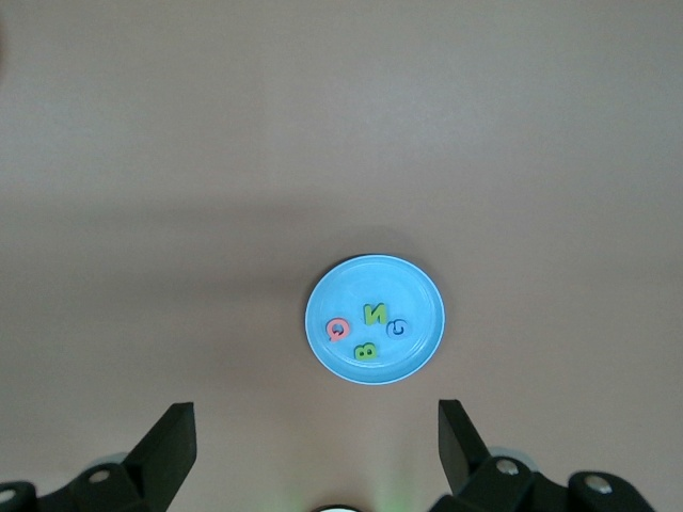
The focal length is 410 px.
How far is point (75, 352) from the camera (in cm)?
62.1
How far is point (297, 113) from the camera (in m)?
0.541
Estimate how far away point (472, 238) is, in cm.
58.2
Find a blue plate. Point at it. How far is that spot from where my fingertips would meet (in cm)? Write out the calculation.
Where the fingertips would meet: pixel (316, 408), depth ≈ 16.4 cm
Blue plate: pixel (376, 315), depth ≈ 59.8 cm
Ahead = object depth − fingertip depth = 59.8 − 16.4 = 43.4 cm
Right of the fingertips ≈ 5.8 cm
Down from the fingertips ≈ 2.3 cm
Distance = √(ahead² + right² + down²) = √(43.4² + 5.8² + 2.3²) = 43.8 cm
